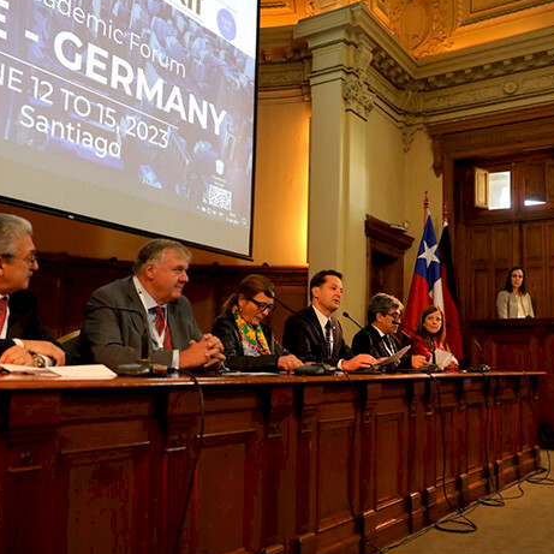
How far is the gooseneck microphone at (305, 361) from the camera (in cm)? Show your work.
Opposite edges: (276, 298), (314, 364)
Actual size across the view ≈ 27.1 cm
Size in the image = √((314 - 276)² + (364 - 298)²) = 76 px
Focal length ≈ 650 px
Distance from the camera = focal length × actual size / size in the image = 650 × 27.1 / 76 = 231.8 cm
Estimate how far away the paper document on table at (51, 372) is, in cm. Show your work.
Opposite edges: (0, 372), (115, 372)
Actual size across the view ≈ 28.9 cm
Size in the image = 115 - 0 = 115 px
Distance from the camera = focal length × actual size / size in the image = 650 × 28.9 / 115 = 163.3 cm
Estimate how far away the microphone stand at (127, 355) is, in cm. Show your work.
Opposite edges: (93, 312), (176, 367)
Actual size across the view ≈ 27.4 cm
Size in the image = √((176 - 93)² + (367 - 312)²) = 100 px
Distance from the camera = focal length × actual size / size in the image = 650 × 27.4 / 100 = 178.1 cm
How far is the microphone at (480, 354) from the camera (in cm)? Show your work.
Opposite edges: (476, 337), (472, 372)
Actual size across the view ≈ 19.9 cm
Size in the image = √((476 - 472)² + (372 - 337)²) = 35 px
Distance from the camera = focal length × actual size / size in the image = 650 × 19.9 / 35 = 369.6 cm
